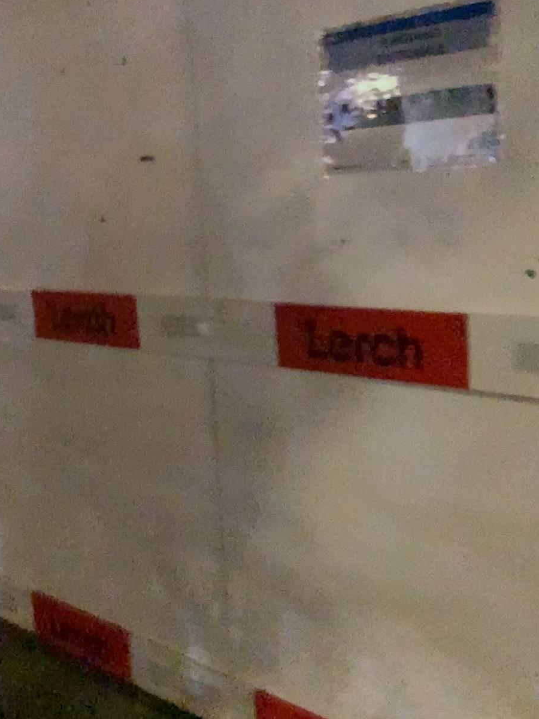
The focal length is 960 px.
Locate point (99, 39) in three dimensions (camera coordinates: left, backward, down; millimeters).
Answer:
(444, -2479, -837)

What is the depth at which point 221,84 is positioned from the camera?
2.21m

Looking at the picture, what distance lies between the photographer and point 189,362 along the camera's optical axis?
2446 millimetres

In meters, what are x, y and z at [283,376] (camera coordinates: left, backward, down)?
(-0.03, -2.21, 0.04)

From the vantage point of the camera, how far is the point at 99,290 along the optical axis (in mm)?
2660

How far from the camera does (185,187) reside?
7.72 feet

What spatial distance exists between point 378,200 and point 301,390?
0.48 metres

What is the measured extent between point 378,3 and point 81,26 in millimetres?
988

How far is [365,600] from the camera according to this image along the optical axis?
2.16m

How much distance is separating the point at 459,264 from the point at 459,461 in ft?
1.29

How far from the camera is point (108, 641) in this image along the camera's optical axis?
286 cm

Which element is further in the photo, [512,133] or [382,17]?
[382,17]

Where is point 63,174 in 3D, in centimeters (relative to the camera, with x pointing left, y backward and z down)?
(58, -268, -52)

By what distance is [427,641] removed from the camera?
206 cm

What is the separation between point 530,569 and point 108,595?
144 centimetres

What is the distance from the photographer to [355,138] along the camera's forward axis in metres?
1.96

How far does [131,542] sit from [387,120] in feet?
4.78

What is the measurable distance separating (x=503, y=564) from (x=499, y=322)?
480 millimetres

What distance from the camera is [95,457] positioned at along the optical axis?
2817mm
